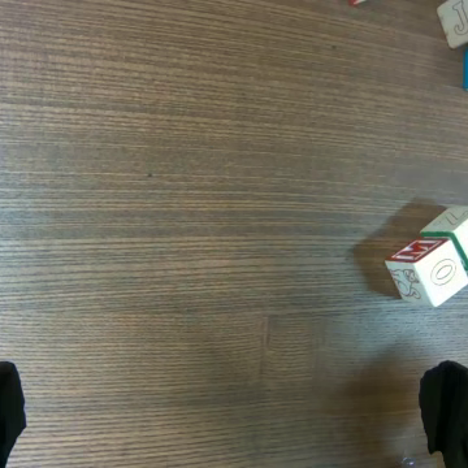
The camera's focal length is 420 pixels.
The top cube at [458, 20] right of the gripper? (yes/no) Yes.
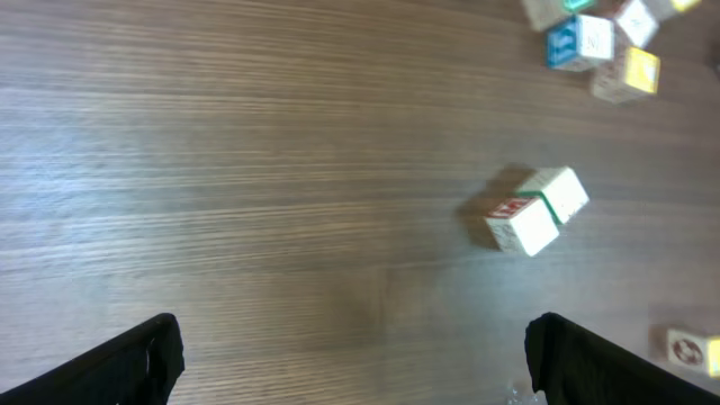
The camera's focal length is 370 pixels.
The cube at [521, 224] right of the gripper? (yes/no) Yes.
